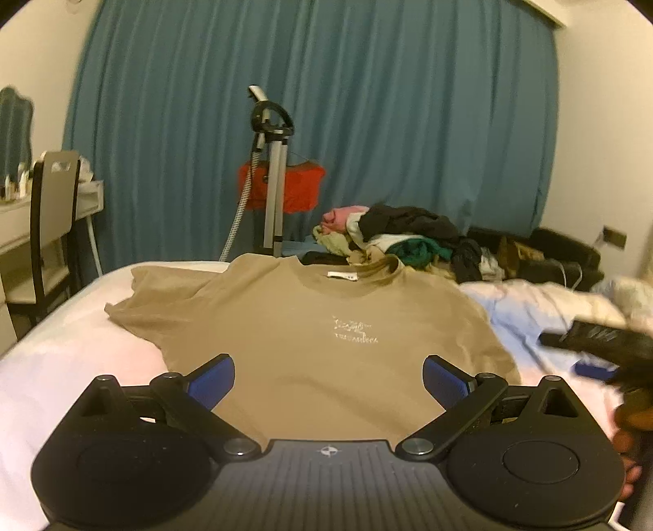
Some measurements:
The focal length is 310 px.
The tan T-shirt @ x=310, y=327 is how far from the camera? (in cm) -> 40.6cm
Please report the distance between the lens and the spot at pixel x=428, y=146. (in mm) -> 1474mm
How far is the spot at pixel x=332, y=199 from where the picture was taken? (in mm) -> 1558mm
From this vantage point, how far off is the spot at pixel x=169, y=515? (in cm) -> 3.7cm
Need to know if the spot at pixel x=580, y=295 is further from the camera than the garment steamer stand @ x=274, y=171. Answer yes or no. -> No
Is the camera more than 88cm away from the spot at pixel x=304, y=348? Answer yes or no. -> No
